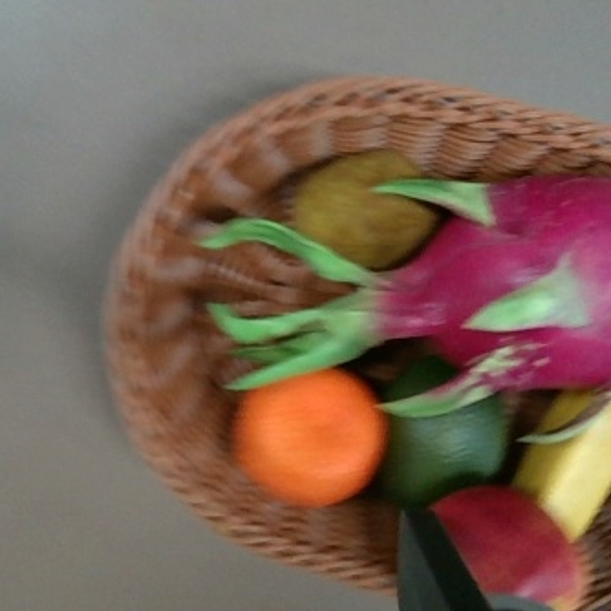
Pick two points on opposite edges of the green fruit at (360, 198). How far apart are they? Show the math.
Real span ≈ 6.1 cm
Opposite edges: (313, 172), (427, 235)
Apparent span = √((427 − 313)² + (235 − 172)²) = 130 px
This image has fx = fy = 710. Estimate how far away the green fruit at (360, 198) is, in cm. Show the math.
Depth = focal length × real span / apparent span = 710 × 6.1 / 130 = 33.3 cm
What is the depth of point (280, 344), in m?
0.325
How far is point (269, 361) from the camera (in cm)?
32.5
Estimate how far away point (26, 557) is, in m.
0.426
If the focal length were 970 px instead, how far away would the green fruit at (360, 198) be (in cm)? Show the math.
Depth = focal length × real span / apparent span = 970 × 6.1 / 130 = 45.5 cm
